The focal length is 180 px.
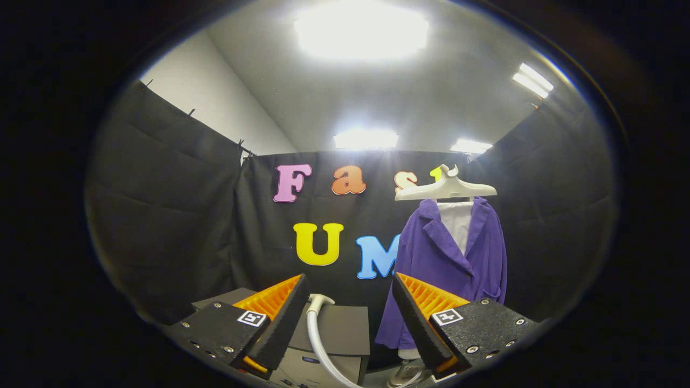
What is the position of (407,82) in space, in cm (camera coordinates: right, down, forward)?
(72.4, -168.9, 163.6)

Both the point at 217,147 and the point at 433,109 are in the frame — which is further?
the point at 433,109

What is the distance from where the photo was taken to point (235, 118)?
129.2 cm

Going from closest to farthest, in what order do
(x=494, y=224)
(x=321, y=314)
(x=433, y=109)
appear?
(x=494, y=224)
(x=321, y=314)
(x=433, y=109)

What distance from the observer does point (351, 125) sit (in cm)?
267.0

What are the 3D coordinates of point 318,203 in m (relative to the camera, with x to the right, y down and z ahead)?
(-0.191, 0.018, 1.100)

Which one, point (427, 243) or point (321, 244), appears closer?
point (427, 243)

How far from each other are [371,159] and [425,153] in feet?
1.476

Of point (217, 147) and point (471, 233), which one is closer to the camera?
point (471, 233)

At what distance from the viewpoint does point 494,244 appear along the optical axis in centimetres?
38.7

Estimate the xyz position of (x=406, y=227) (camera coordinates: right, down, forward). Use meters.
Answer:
(0.169, 0.090, 0.502)

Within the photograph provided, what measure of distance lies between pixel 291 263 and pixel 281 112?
2.296 metres

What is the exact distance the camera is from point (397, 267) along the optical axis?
46.9 centimetres

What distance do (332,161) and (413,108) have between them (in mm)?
1915

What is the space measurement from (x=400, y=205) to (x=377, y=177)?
0.261m

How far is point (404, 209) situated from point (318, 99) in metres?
1.986

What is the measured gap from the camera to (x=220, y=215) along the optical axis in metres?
0.912

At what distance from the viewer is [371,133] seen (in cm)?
291.7

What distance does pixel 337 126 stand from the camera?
266.6cm

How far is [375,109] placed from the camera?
7.399 feet

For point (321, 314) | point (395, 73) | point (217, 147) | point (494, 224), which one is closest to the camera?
point (494, 224)

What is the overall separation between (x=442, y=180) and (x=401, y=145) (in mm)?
3118

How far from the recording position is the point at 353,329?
36.4cm
